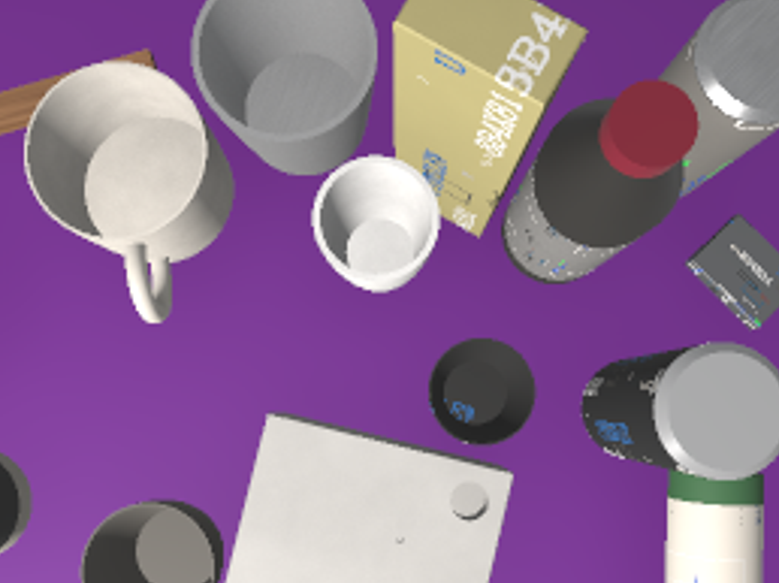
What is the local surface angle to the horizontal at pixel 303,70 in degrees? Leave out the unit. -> 1
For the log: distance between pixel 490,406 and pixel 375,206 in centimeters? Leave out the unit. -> 12.2
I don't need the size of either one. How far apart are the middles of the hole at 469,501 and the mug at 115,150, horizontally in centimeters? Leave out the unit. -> 23.1
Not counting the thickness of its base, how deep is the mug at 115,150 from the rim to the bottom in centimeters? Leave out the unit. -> 6.6
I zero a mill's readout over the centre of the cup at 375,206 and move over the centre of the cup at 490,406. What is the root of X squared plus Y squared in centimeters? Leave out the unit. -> 9.2
